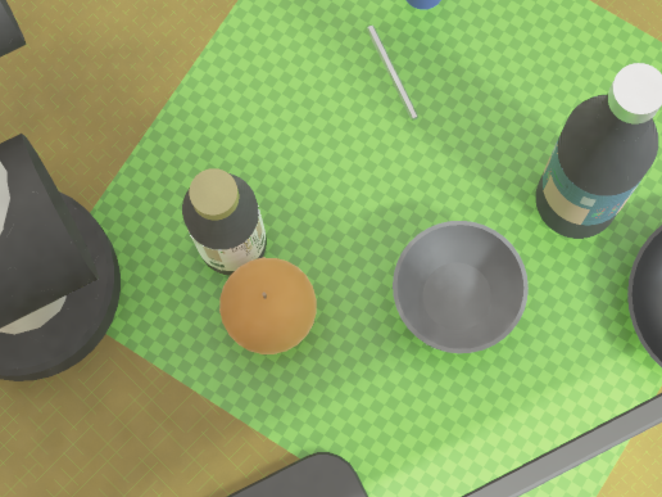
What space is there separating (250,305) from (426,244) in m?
0.13

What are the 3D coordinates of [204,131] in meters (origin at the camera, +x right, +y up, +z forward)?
(-0.092, 0.085, 1.016)

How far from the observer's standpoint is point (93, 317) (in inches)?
37.42

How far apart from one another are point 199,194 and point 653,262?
328 mm

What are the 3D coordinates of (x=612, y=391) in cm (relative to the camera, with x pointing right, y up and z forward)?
(19.7, -9.9, 96.6)

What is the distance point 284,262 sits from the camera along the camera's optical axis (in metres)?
0.94

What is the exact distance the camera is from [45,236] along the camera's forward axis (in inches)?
32.59

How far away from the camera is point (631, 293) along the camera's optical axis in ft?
3.13

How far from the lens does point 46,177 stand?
88.2 cm

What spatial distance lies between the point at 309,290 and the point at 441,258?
0.340 feet

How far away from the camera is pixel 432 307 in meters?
0.98

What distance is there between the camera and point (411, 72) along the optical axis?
102.4cm

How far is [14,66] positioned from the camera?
3.383ft

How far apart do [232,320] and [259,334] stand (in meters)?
0.02
